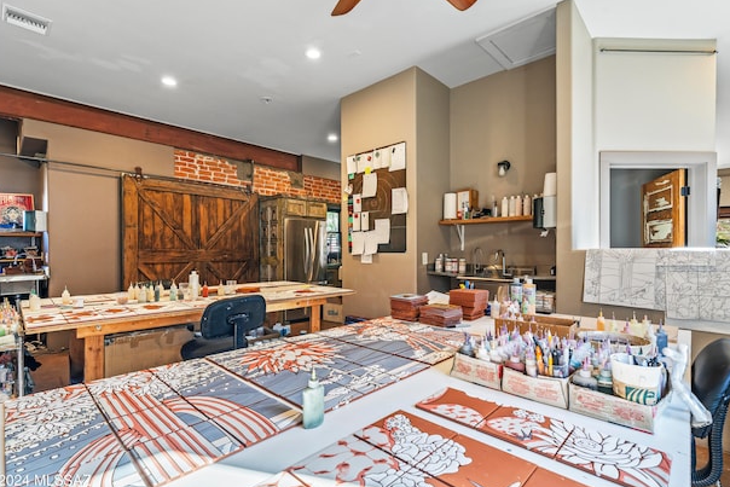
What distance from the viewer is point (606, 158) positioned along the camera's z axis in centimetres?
323

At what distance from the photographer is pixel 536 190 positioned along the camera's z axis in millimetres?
3523

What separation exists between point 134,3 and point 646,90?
4307mm

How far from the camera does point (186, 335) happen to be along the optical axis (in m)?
3.19

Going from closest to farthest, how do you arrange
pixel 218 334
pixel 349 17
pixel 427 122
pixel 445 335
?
1. pixel 445 335
2. pixel 218 334
3. pixel 349 17
4. pixel 427 122

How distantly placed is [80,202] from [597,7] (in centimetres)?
593

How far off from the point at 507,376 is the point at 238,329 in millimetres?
1932

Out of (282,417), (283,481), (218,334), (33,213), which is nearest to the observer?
(283,481)

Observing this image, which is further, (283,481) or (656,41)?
(656,41)

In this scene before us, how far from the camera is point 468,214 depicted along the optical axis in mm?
3779

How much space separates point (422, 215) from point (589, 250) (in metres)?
1.57

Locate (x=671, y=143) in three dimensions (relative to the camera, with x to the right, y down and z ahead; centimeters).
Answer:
(275, -90, 318)

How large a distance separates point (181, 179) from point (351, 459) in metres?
5.63

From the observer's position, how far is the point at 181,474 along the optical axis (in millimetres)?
756

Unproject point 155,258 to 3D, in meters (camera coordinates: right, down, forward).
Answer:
(-2.96, 0.21, 5.14)

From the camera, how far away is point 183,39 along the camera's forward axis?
3.24 meters

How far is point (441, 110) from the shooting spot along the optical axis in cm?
407

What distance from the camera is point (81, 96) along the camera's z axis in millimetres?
4398

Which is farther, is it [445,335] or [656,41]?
[656,41]

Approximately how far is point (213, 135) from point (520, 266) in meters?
5.02

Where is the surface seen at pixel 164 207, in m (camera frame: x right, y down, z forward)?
(-2.88, -0.52, 5.26)

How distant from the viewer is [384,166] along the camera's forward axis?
394 centimetres

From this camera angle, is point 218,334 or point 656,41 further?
point 656,41
